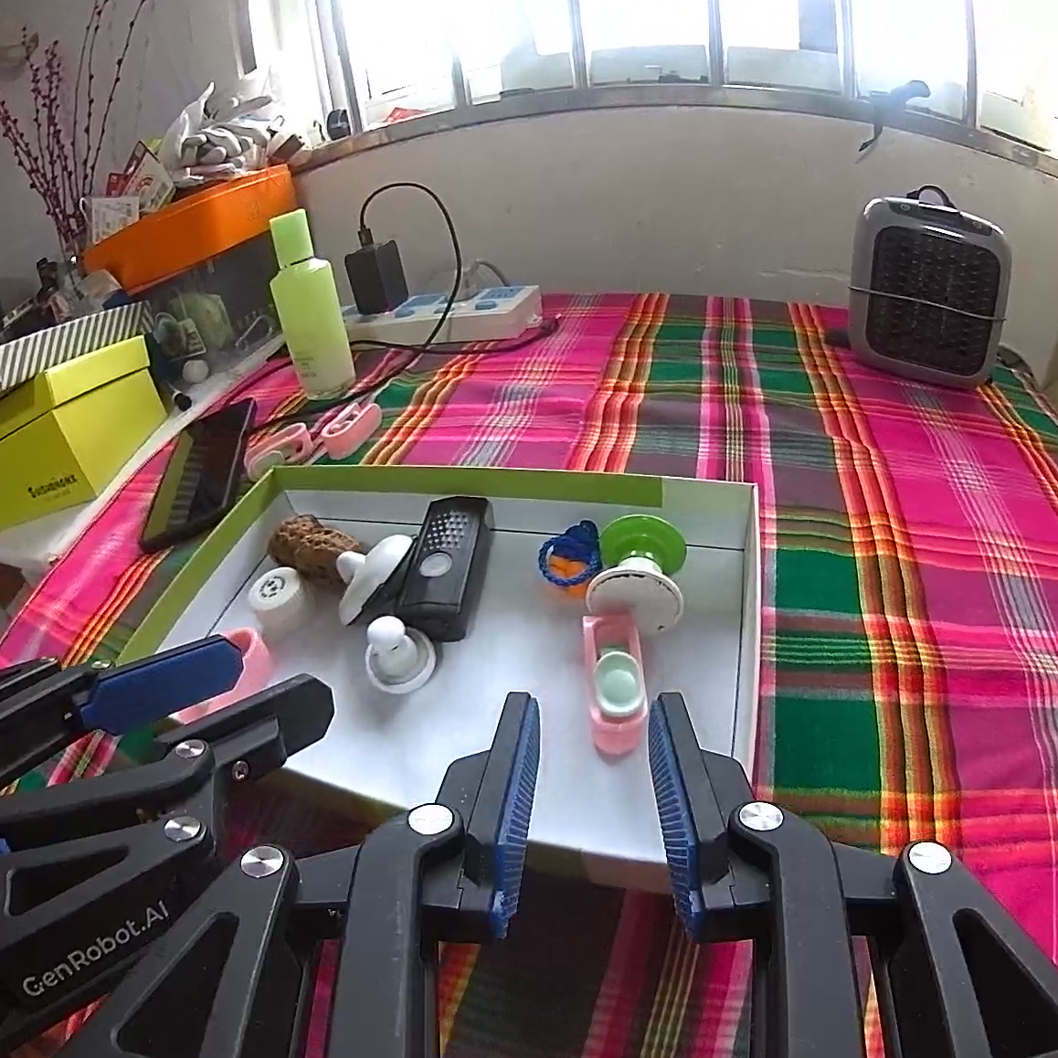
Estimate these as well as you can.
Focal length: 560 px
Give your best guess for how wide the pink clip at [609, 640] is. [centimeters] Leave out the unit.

1.7

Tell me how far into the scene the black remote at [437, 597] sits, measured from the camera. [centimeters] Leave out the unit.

19.9

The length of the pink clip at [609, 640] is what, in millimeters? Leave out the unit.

46

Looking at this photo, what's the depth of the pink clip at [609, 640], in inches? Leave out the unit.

7.2

